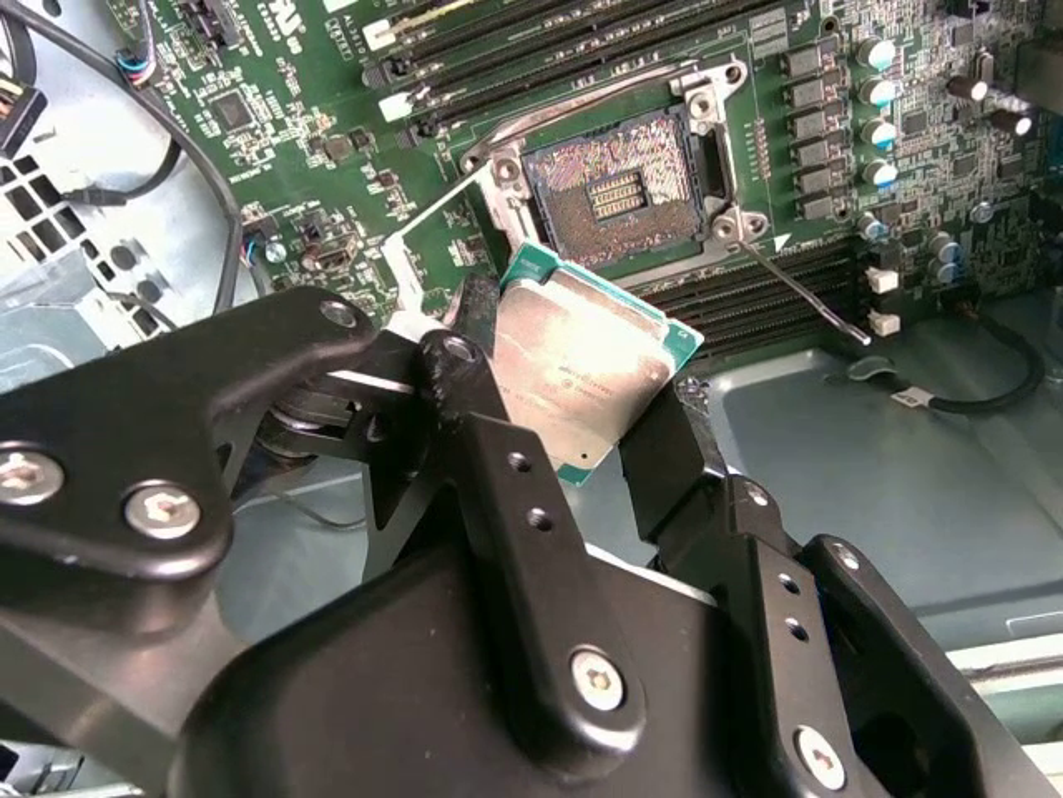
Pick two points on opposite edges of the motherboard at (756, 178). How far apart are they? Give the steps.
Physical size ≈ 30.0 cm
Edge pixels: (230, 178), (1043, 178)
Size in pixels = 1043 - 230 = 813 px
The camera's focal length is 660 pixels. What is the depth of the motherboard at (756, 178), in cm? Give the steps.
Distance = focal length * physical size / size in pixels = 660 * 30.0 / 813 = 24.4 cm
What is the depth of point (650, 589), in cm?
8.8
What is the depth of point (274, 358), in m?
0.090
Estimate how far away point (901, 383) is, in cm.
25.3
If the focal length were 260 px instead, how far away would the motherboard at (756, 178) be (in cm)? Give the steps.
Distance = focal length * physical size / size in pixels = 260 * 30.0 / 813 = 9.6 cm
